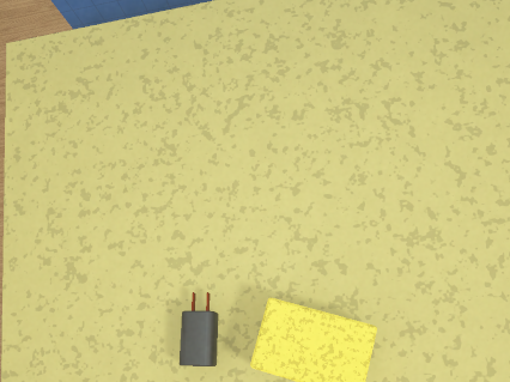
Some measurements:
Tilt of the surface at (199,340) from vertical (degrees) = 90
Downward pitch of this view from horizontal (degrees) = 70
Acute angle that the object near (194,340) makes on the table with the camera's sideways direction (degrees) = 89
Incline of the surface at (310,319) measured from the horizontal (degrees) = 0
